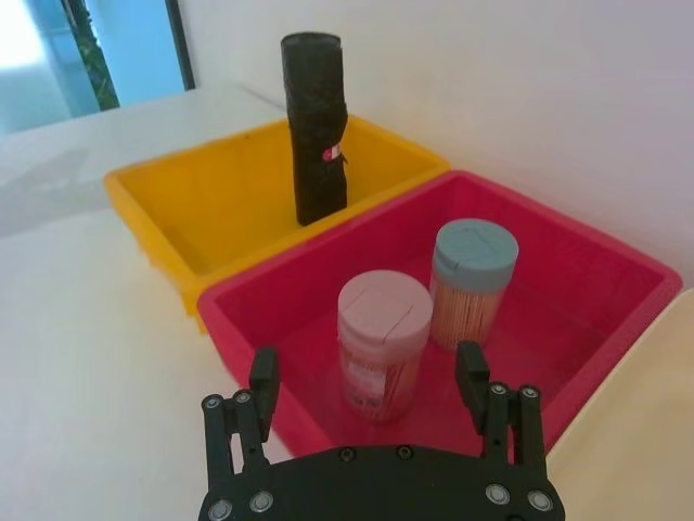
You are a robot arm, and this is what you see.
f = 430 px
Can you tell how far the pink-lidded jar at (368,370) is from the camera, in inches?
9.0 in

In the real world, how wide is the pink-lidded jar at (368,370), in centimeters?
4.5 cm

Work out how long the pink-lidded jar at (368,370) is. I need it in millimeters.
91 mm

